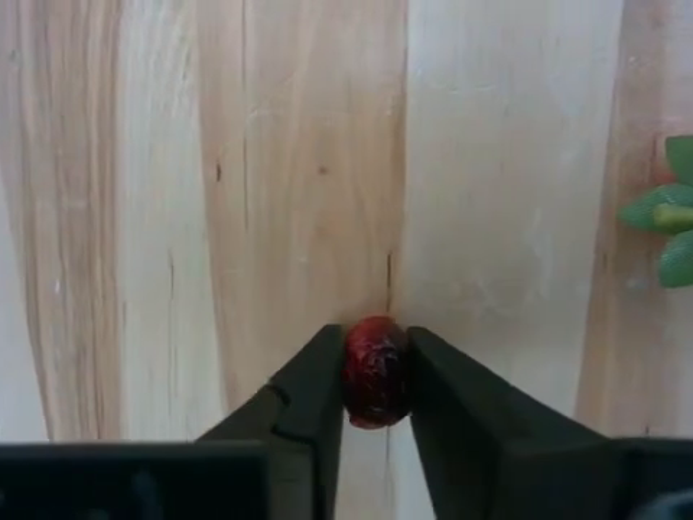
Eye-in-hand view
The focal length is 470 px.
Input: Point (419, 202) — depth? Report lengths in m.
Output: 0.117 metres
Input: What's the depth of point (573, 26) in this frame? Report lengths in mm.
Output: 112 millimetres
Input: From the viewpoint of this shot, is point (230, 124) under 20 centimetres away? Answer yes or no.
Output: Yes
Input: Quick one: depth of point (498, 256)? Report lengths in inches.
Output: 4.8 inches
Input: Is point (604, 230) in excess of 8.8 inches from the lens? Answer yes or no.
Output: No
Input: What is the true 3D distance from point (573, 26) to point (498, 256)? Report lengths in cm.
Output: 5.7 centimetres
